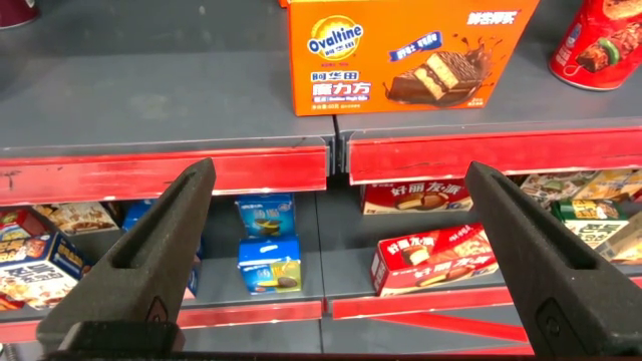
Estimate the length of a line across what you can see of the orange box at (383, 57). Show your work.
True size ≈ 17.4 cm
Edges: (291, 57), (509, 57)
Size in pixels = 509 − 291 = 218 px
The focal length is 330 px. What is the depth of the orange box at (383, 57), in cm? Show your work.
Depth = focal length × true size / size in pixels = 330 × 17.4 / 218 = 26.3 cm
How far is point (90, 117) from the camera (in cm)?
29.2
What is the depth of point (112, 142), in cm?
27.4
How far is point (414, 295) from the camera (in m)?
0.57
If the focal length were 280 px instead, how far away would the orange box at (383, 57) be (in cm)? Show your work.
Depth = focal length × true size / size in pixels = 280 × 17.4 / 218 = 22.3 cm
